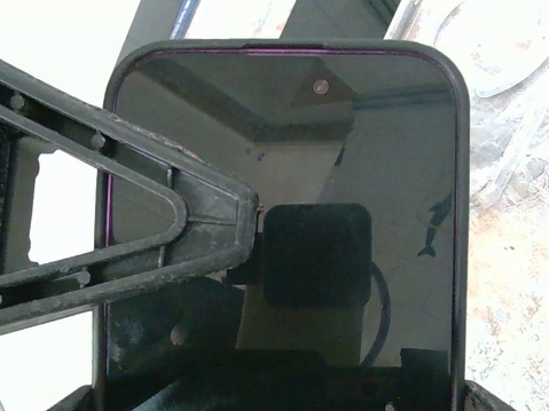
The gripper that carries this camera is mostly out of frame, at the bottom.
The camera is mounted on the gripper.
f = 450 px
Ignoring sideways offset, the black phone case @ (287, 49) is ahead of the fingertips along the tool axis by 26 millimetres.
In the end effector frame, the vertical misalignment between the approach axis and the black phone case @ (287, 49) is 69 millimetres up.
